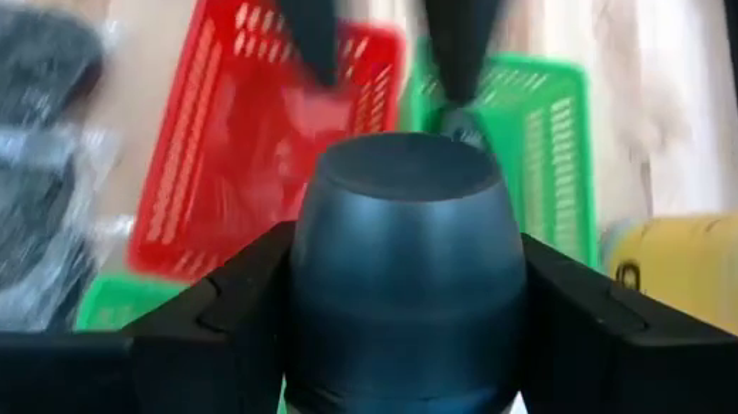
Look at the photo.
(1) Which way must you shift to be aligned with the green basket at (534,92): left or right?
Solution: right
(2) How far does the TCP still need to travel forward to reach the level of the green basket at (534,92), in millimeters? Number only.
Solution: 202
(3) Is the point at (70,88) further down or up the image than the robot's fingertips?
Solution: up
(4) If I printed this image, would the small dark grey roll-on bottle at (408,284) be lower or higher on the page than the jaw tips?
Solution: lower
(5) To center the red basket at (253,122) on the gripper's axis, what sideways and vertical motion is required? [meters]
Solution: left: 0.071 / down: 0.023
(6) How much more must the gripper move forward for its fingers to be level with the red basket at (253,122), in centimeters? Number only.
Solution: 18.1
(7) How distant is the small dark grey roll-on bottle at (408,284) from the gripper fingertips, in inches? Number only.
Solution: 1.6
